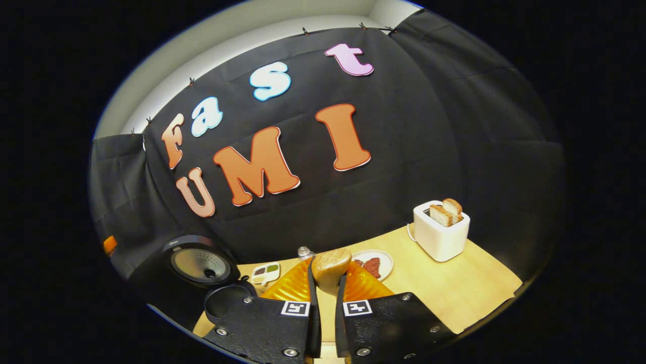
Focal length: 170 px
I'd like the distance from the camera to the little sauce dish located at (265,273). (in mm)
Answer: About 610 millimeters
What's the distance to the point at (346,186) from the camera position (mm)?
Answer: About 650 millimeters
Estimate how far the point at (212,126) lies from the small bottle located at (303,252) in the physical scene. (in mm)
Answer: About 742 millimeters
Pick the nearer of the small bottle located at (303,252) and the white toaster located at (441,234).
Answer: The white toaster
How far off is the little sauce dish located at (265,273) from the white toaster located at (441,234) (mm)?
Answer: About 725 millimeters
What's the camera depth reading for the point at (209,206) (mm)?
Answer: About 708 millimeters
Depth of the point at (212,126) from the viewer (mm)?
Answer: About 587 millimeters
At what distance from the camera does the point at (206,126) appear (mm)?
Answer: About 588 millimeters
